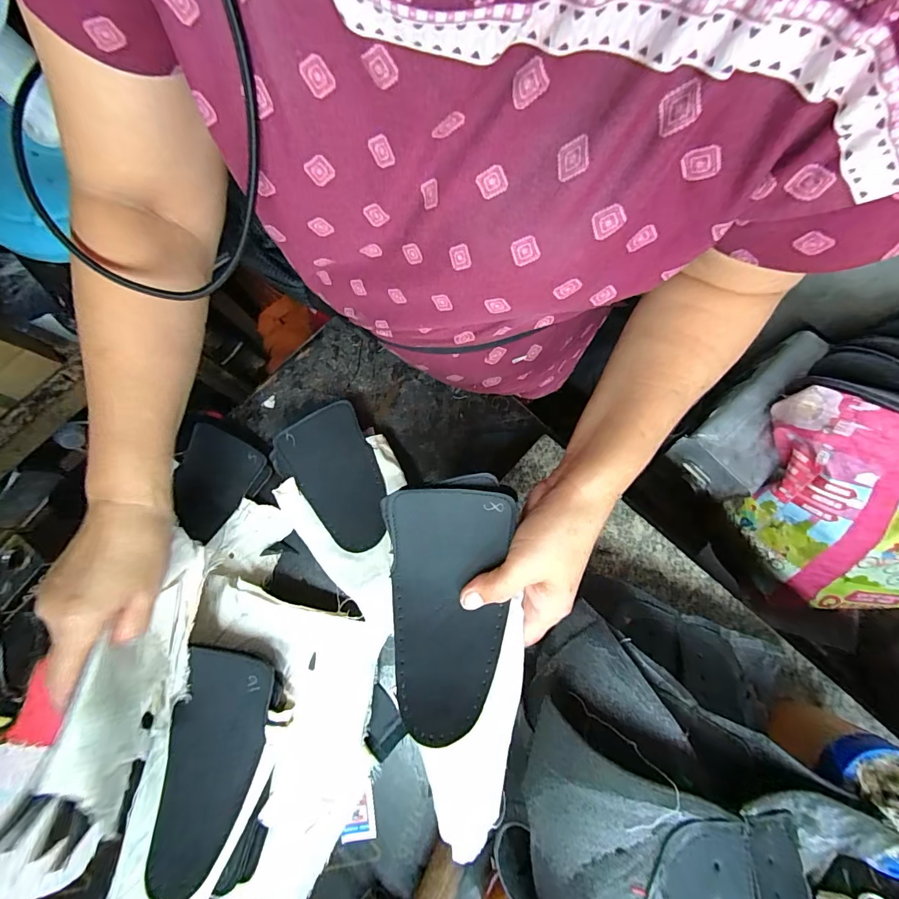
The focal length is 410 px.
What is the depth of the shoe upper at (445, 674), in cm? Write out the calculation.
Opposite edges: (449, 484), (467, 863)
Actual size ≈ 25.2 cm
Apparent size = √((467 − 449)² + (863 − 484)²) = 379 px
Distance = focal length × actual size / apparent size = 410 × 25.2 / 379 = 27.3 cm
